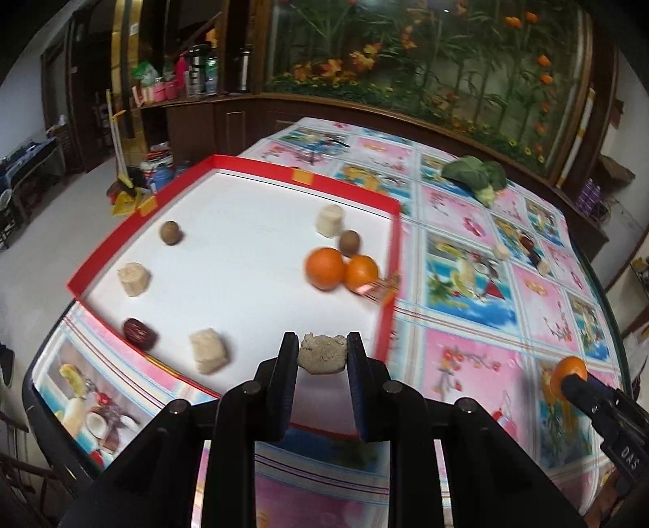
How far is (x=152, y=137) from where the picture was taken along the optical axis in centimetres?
138.3

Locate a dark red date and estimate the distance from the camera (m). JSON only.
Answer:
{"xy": [140, 332], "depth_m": 0.137}

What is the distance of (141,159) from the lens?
4.831 feet

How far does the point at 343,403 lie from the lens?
0.486 ft

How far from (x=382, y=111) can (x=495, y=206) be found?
0.896 meters

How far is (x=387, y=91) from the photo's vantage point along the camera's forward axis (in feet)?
3.299

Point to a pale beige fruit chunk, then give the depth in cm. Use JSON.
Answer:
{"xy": [322, 354], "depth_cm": 11.8}

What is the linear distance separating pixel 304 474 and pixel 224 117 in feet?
4.951

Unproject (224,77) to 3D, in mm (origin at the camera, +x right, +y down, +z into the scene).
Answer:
(-561, -1145, 1036)

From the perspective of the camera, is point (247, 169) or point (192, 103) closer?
point (247, 169)

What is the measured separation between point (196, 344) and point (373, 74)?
1.373m

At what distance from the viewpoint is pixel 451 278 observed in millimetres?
245

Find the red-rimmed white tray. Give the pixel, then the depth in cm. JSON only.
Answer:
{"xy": [252, 243], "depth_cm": 22.8}

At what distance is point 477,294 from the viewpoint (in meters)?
0.234

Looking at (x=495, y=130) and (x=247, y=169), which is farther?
(x=495, y=130)

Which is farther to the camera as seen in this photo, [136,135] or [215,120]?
[136,135]

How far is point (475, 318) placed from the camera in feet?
0.694

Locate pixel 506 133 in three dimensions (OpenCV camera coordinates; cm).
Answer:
(101.0, -77.1, 92.0)

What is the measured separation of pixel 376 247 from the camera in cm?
25.4

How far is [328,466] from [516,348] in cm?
21.1
